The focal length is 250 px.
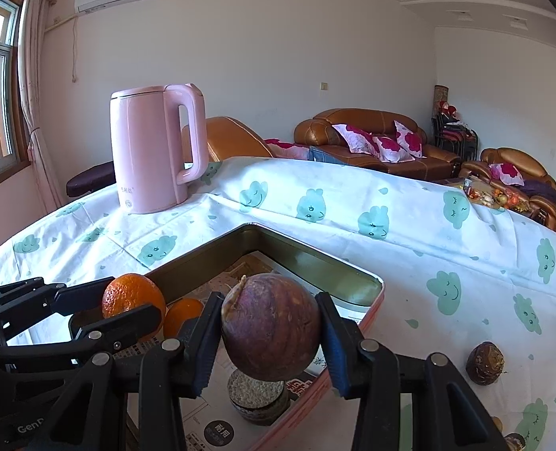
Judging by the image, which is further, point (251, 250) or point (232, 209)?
point (232, 209)

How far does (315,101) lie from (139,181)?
2.501 m

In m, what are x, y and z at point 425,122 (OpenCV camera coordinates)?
(2.436, -1.713, 3.221)

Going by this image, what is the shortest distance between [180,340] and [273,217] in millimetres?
282

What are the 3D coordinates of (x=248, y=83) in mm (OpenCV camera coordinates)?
(-264, -1359, 2033)

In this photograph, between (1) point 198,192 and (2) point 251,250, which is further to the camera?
(1) point 198,192

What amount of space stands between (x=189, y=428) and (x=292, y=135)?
102.52 inches

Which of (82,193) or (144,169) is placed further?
(82,193)

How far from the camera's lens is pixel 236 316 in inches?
3.41

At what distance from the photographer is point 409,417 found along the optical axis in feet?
0.348

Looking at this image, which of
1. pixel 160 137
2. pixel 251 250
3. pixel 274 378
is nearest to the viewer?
pixel 274 378

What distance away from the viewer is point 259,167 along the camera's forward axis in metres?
0.396

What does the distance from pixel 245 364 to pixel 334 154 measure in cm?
200.3

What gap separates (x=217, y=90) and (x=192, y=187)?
193.4cm

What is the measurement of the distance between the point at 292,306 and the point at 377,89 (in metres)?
3.401

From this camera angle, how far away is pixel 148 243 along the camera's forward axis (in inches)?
11.56

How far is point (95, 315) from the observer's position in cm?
14.0

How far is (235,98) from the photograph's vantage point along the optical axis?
6.703 feet

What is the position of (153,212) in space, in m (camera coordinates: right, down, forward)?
(-0.211, -0.024, 0.377)

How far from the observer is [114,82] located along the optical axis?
1471 mm

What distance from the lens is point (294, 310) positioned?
88 millimetres

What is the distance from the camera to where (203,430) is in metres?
0.106

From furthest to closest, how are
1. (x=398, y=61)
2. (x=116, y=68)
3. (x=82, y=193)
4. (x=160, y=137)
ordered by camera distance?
1. (x=398, y=61)
2. (x=116, y=68)
3. (x=82, y=193)
4. (x=160, y=137)
